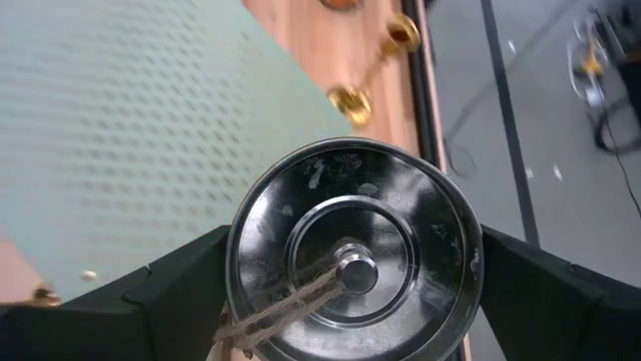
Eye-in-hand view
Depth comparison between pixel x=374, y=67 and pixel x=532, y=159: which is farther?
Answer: Pixel x=532, y=159 is deeper.
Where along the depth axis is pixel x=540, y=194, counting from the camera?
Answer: About 155 cm from the camera.
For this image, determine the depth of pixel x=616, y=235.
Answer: 159 cm from the camera.
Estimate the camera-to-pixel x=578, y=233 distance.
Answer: Roughly 154 cm.
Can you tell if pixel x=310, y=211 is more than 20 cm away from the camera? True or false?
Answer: false
